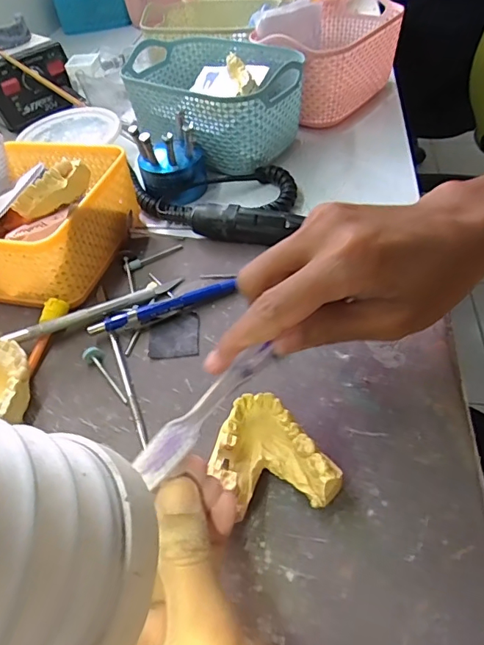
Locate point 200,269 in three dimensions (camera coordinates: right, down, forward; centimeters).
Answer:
(-3.2, -4.1, 35.7)

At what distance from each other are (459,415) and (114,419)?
19.2 cm

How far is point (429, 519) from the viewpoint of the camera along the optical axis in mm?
236

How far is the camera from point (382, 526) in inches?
9.26

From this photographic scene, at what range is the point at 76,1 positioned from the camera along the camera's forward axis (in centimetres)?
78.9

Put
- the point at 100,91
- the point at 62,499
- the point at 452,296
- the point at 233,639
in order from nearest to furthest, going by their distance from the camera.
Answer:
1. the point at 62,499
2. the point at 233,639
3. the point at 452,296
4. the point at 100,91

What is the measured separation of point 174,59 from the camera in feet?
1.603

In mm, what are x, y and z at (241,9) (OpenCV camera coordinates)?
(-1, -421, 594)

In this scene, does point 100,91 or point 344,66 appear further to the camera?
point 100,91

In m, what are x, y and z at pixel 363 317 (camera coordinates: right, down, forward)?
(0.057, -0.003, 0.227)

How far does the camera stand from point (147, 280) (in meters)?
0.351

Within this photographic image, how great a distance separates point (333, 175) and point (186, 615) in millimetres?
364

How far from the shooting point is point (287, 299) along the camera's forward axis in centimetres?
21.3

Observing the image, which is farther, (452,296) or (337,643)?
(452,296)

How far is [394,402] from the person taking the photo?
27.5 cm

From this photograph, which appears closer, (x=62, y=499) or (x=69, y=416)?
(x=62, y=499)

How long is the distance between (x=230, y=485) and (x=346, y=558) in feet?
0.199

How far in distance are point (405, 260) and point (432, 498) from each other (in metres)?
0.116

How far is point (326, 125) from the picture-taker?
48.2 cm

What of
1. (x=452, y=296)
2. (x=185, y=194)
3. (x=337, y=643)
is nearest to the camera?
(x=337, y=643)

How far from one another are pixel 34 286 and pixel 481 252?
27.9 cm

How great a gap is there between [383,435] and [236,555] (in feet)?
0.317

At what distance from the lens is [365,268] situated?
8.23 inches
